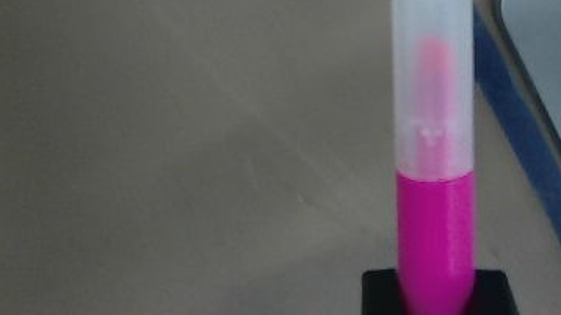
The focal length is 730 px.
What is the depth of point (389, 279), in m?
0.148
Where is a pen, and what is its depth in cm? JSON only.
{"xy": [433, 39], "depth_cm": 13.8}
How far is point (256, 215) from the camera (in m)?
0.201
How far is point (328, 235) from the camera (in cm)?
20.7
